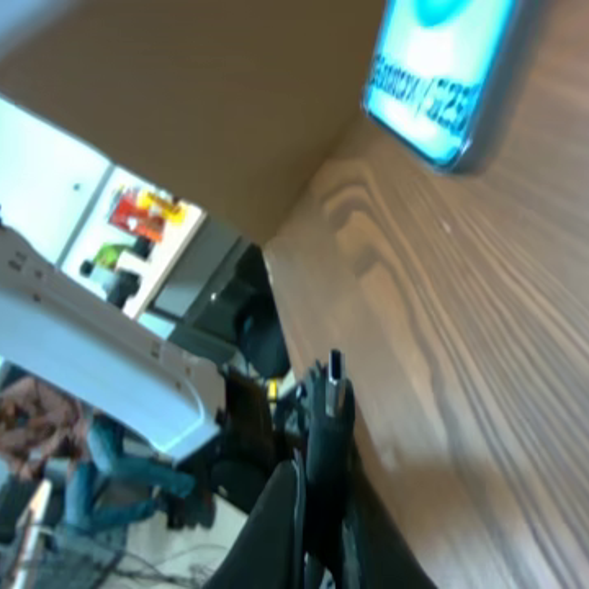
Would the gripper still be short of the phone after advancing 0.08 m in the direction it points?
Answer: nope
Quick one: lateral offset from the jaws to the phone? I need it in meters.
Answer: 0.023 m right.
